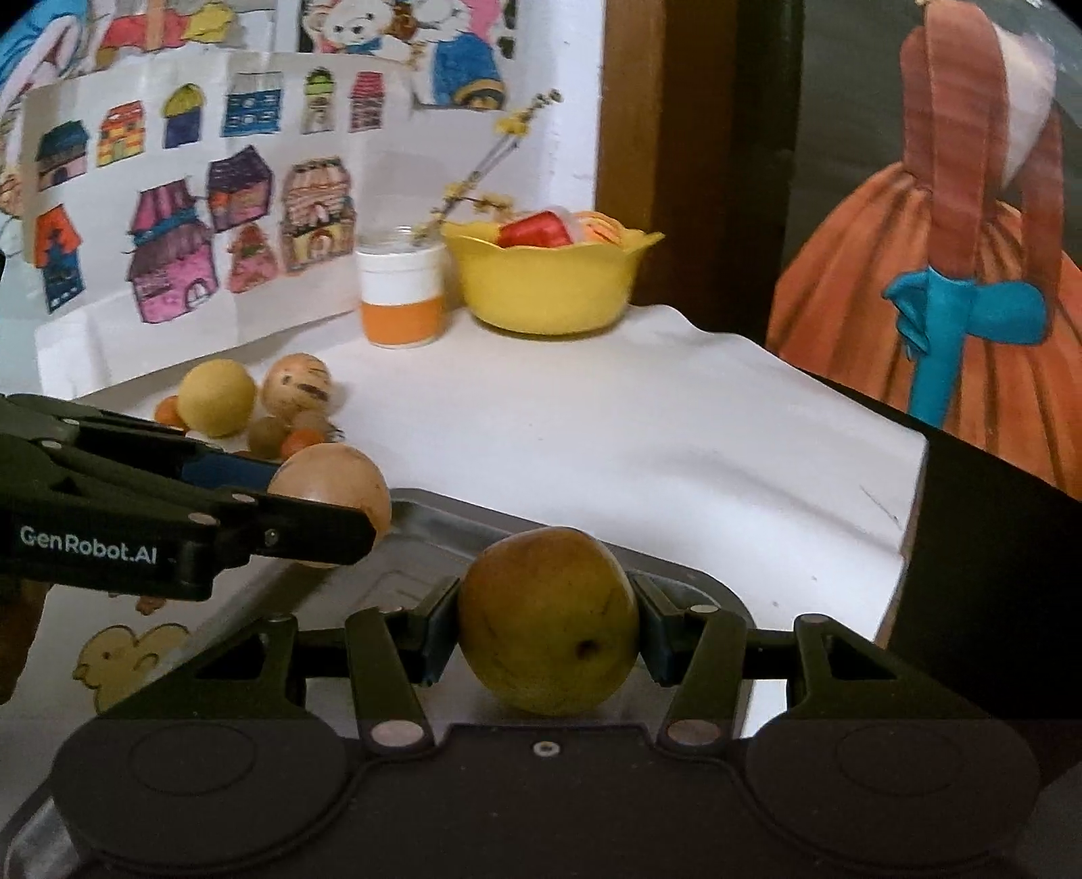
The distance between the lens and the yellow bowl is 17 inches.
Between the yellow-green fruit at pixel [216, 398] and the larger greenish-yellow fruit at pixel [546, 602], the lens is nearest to the larger greenish-yellow fruit.
